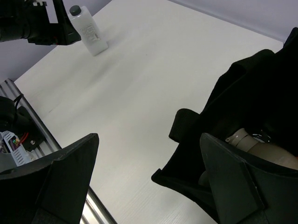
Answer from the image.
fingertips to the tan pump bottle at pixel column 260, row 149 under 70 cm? yes
